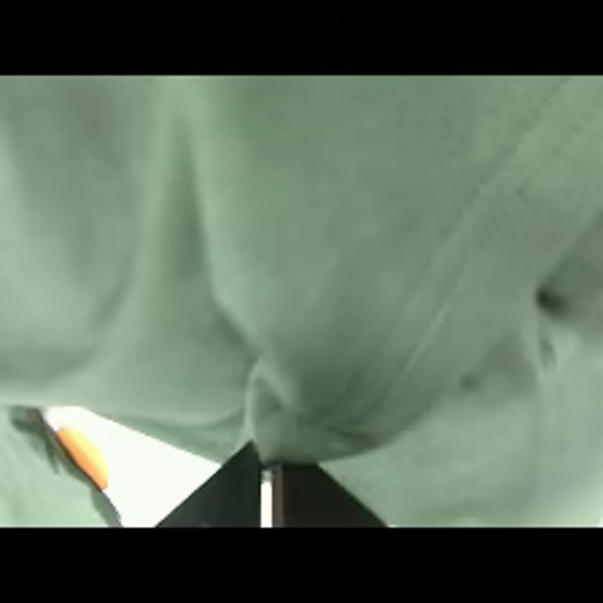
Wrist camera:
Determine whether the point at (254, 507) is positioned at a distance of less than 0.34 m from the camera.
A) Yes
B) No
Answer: A
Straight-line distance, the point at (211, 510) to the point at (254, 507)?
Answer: 0.016 m
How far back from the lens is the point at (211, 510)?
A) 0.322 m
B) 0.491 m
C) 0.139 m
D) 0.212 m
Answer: C
